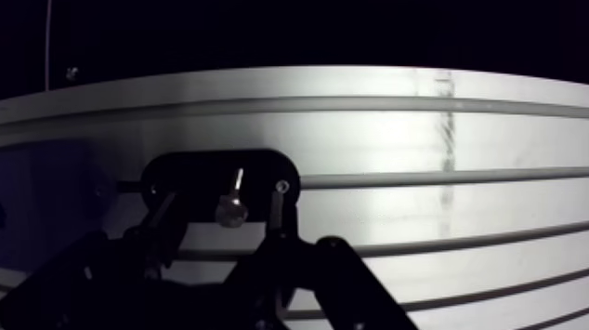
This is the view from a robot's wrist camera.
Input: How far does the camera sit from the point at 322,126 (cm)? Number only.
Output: 22.3
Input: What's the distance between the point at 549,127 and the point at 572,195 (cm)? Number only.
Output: 6.7
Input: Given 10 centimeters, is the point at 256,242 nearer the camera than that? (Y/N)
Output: N
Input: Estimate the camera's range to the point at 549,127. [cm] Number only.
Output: 22.3
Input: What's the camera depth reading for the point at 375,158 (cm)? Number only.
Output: 22.6
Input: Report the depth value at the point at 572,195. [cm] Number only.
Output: 23.3
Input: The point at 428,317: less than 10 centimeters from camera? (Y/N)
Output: N
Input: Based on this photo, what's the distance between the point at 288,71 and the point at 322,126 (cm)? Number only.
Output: 4.1
